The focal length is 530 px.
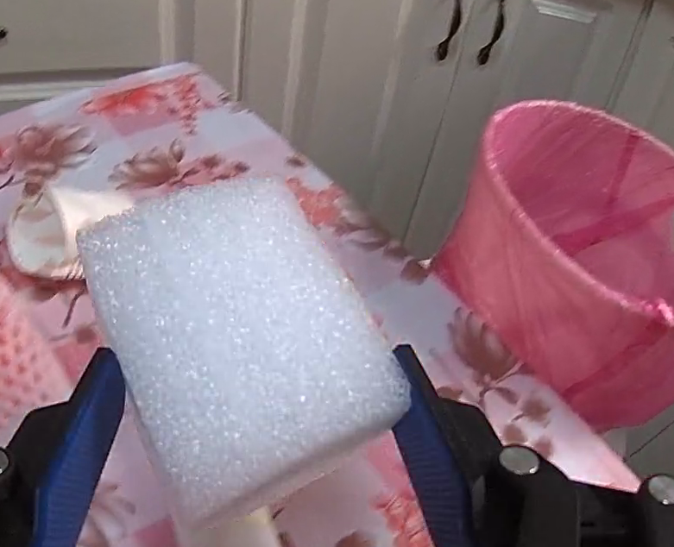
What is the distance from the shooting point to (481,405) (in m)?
0.284

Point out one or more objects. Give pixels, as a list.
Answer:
- pink bin (586, 264)

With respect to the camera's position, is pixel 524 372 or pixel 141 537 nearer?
pixel 141 537

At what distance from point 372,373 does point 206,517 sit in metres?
0.044

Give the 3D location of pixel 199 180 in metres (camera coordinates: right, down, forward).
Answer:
(-0.098, -0.066, 0.368)

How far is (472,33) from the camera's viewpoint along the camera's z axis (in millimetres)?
647

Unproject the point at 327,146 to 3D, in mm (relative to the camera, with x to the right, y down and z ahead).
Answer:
(-12, -184, 757)

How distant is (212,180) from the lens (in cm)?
37.0

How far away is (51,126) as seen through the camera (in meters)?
0.386

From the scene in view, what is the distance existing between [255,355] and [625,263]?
45.6cm

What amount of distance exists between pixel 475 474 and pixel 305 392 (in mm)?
38

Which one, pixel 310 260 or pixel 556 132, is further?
pixel 556 132

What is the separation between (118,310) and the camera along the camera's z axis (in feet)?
0.332

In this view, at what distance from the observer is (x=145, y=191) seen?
0.351 metres

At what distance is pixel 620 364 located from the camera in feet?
0.896

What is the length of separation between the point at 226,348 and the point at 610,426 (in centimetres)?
30.3

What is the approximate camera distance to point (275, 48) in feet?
2.044

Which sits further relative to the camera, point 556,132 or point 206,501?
point 556,132
